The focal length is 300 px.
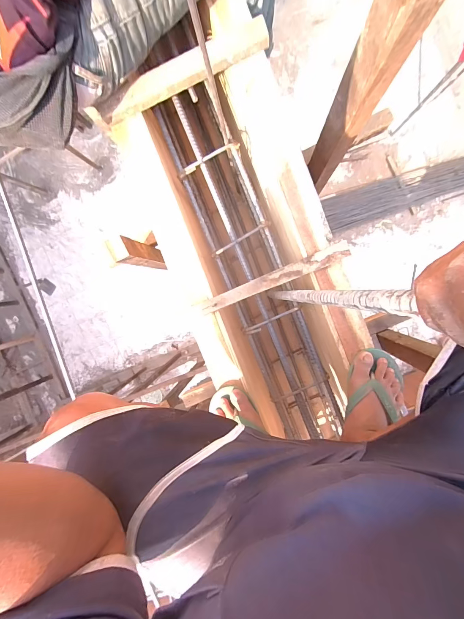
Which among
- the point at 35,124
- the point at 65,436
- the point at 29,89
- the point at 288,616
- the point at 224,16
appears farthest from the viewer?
the point at 224,16

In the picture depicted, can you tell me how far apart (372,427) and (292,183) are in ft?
1.562

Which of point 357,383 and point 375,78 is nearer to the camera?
point 375,78

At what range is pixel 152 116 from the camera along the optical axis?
67.4 centimetres

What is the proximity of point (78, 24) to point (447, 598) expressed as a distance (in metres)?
0.703

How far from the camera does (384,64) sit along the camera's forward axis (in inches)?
17.60

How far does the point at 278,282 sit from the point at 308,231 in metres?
0.117

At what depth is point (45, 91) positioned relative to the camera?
44.0 centimetres

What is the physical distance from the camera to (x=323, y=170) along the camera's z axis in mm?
859

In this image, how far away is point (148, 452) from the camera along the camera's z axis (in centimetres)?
33.1

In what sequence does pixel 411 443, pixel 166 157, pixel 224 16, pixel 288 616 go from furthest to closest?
pixel 166 157
pixel 224 16
pixel 411 443
pixel 288 616

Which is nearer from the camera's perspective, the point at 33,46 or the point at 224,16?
the point at 33,46

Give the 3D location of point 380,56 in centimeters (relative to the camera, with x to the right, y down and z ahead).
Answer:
(21.8, -37.1, 43.7)

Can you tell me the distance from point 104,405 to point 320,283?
0.440 m

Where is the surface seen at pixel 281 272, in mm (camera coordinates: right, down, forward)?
(97, -73, 584)

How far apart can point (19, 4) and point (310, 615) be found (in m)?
0.654

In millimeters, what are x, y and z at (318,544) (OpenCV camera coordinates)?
(67, 180, 228)

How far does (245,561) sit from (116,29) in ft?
2.203

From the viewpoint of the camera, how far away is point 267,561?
22.4 centimetres

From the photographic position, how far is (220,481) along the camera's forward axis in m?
0.342

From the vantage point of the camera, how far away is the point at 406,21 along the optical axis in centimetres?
36.9

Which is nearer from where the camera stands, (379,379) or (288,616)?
(288,616)

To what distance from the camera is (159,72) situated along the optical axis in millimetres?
552
